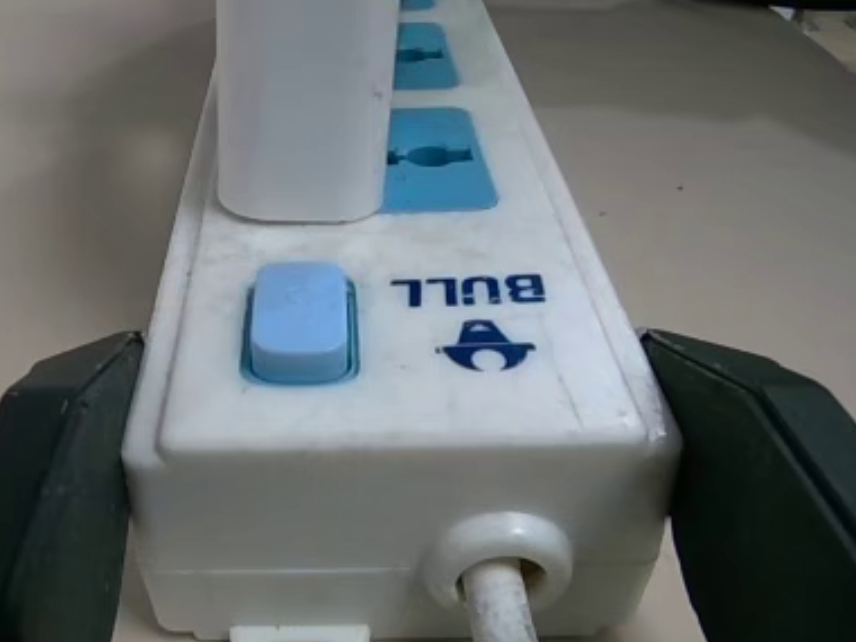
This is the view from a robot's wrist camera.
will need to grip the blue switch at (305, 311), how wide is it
From the image, the width of the blue switch at (305, 311) is estimated at 1.2 cm.
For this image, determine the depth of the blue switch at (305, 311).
From the lens, the blue switch at (305, 311) is about 9.8 cm away.
